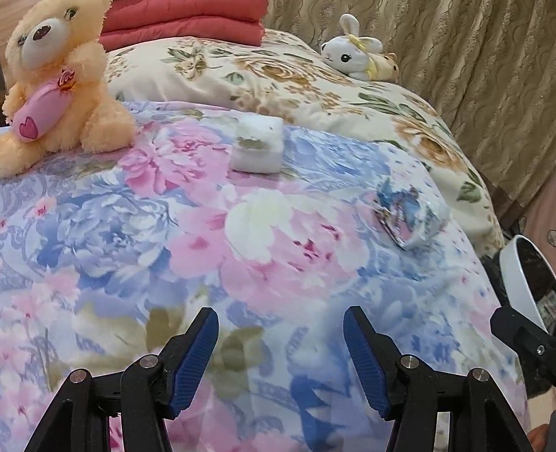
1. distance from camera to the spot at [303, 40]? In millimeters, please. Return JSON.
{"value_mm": 1199}
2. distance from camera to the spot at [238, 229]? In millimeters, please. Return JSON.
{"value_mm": 196}
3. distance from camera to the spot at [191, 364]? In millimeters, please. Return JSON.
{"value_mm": 78}
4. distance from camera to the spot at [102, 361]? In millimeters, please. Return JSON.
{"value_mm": 104}
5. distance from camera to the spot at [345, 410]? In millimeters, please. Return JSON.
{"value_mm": 116}
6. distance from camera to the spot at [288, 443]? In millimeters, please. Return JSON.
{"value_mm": 99}
